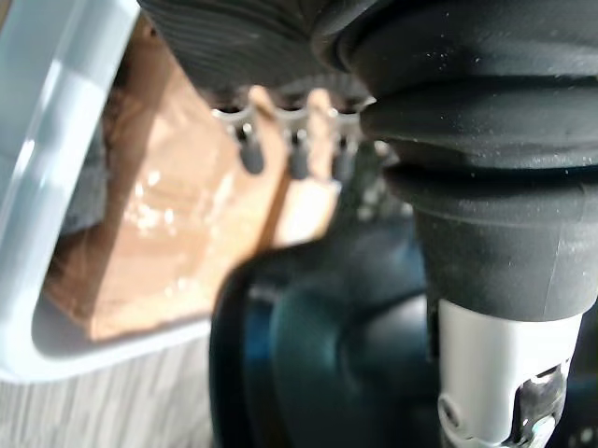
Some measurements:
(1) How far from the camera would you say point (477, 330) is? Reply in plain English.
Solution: Point (477, 330) lies at roughly 65 mm from the camera.
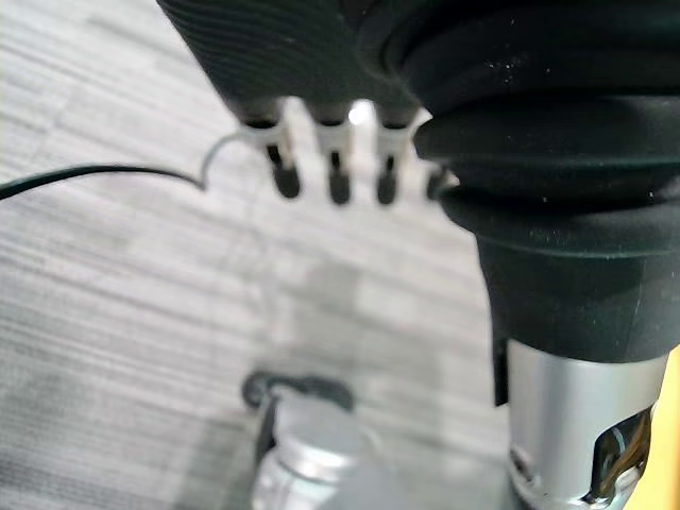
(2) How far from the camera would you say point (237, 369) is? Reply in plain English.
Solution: Point (237, 369) lies at roughly 523 mm from the camera.
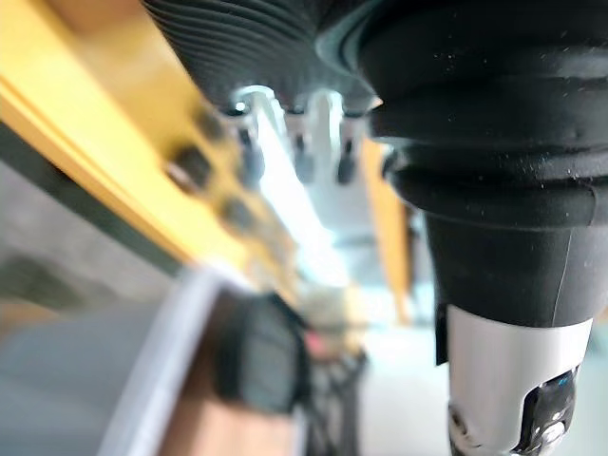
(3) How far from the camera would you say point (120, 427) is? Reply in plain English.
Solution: Point (120, 427) lies at roughly 253 mm from the camera.
